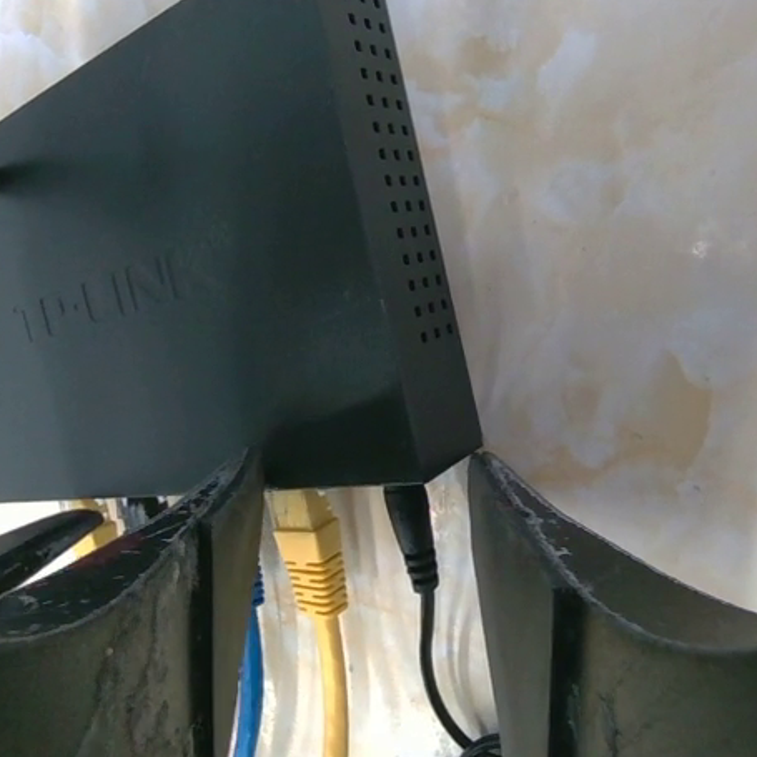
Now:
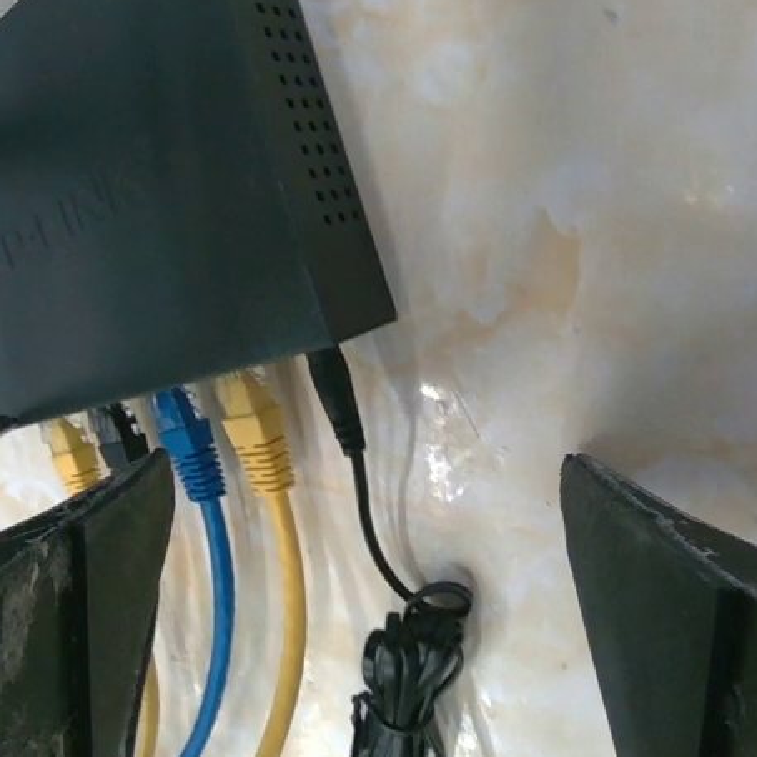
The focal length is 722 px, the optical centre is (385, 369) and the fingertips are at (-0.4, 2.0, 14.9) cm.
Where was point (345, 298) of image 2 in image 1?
[435, 427]
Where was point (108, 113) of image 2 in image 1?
[183, 192]
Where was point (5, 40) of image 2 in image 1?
[86, 89]
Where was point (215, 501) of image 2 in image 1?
[253, 610]
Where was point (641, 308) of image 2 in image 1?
out of view
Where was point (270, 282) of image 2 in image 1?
[354, 400]
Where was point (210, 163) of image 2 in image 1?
[297, 265]
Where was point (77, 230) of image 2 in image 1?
[130, 309]
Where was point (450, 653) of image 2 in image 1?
out of view
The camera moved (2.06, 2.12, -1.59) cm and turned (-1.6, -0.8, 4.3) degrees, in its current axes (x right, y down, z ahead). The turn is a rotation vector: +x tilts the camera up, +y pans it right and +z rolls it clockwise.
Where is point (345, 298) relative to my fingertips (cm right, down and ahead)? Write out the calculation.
Same point in image 1: (435, 427)
Lens distortion: small
Without the rotation = (435, 427) rotated by (1.6, 0.8, -4.3) degrees = (448, 403)
Shift in y = 403 - 298 = 105 px
Pixels from centre = 403 - 369 = 34 px
Depth = (focal length × move down - pixels from centre × move ahead) / shift = (722 × 2.12 - 34 × (-1.59)) / 105 = (1530.64 - (-54.06)) / 105 = 1584.7 / 105 = 15.1 cm
Right of the camera = (x - centre x) × depth / focal length = (345 - 385) × 15.1 / 722 = -0.8 cm
Down from the camera = (y - centre y) × depth / focal length = (298 - 369) × 15.1 / 722 = -1.5 cm
Offset = (right, down, depth) - fingertips = (-0.8, -1.5, 15.1) - (-0.4, 2.0, 14.9) = (-0.4, -3.5, 0.2) cm
Is that point where the fingertips would close? no
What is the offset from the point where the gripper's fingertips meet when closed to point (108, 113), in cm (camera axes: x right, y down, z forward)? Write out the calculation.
Same point in image 1: (183, 192)
Lens distortion: small
Without the rotation = (183, 192) rotated by (1.6, 0.8, -4.3) degrees = (179, 187)
Shift in y = 187 - 113 = 74 px
Pixels from centre = 187 - 369 = -182 px
Depth = (focal length × move down - pixels from centre × move ahead) / shift = (722 × 2.12 - (-182) × (-1.59)) / 74 = (1530.64 - 289.38) / 74 = 1241.26 / 74 = 16.8 cm
Right of the camera = (x - centre x) × depth / focal length = (108 - 385) × 16.8 / 722 = -6.4 cm
Down from the camera = (y - centre y) × depth / focal length = (113 - 369) × 16.8 / 722 = -6.0 cm
Offset = (right, down, depth) - fingertips = (-6.4, -6.0, 16.8) - (-0.4, 2.0, 14.9) = (-6.0, -8.0, 1.9) cm
Is that point where the fingertips would close? no
